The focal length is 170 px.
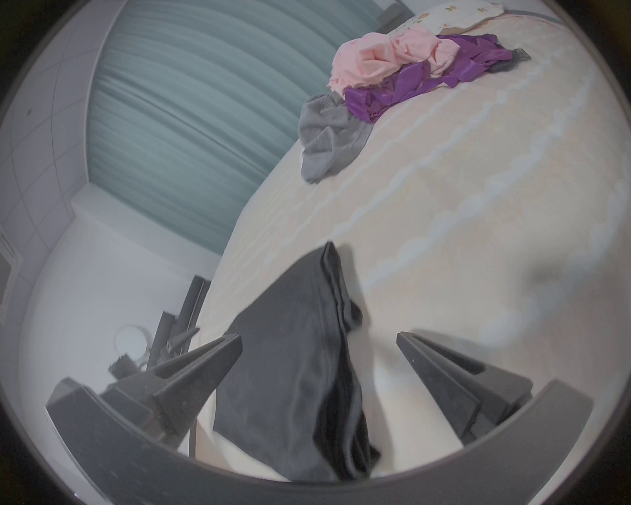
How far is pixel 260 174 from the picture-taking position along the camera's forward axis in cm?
150.7

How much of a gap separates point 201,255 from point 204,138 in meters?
1.67

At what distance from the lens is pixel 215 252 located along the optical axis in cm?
243.2

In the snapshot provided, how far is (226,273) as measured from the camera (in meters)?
0.65

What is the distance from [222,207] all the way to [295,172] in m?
1.65

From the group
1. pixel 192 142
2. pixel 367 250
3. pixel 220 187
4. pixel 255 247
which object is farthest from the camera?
pixel 220 187

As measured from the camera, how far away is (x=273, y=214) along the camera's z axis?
1.541ft

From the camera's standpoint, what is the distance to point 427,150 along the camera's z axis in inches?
5.50

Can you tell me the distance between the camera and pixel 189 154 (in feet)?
4.18

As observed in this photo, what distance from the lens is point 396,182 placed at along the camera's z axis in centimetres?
15.7

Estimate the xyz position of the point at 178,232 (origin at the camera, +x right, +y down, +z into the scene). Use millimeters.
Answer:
(-1970, -298, 2048)

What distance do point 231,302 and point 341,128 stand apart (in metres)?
0.47

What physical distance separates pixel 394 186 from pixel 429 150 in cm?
5.5

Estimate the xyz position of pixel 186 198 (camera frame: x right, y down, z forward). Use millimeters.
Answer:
(-1496, -638, 1647)

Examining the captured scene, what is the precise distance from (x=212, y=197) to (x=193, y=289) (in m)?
1.30

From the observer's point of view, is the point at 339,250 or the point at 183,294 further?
the point at 183,294

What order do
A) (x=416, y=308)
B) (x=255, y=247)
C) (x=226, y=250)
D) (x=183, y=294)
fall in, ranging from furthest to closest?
(x=183, y=294), (x=226, y=250), (x=255, y=247), (x=416, y=308)

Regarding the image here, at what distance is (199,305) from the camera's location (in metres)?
2.00

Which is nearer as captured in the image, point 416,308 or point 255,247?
point 416,308

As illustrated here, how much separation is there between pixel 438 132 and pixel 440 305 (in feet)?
0.59

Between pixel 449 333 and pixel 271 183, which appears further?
pixel 271 183

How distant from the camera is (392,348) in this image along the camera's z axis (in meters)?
0.10

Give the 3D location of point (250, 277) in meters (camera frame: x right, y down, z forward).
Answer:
(-0.150, 0.058, 0.379)
